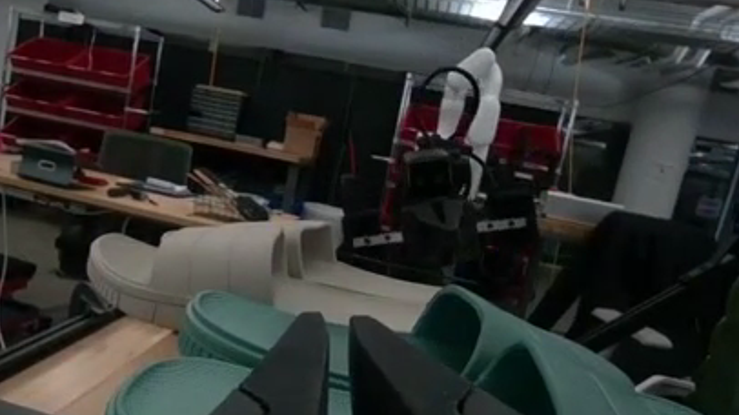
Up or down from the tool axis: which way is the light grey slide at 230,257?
down

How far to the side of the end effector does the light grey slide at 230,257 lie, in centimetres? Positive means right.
-4.4

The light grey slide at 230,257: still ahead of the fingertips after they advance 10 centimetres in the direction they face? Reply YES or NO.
YES

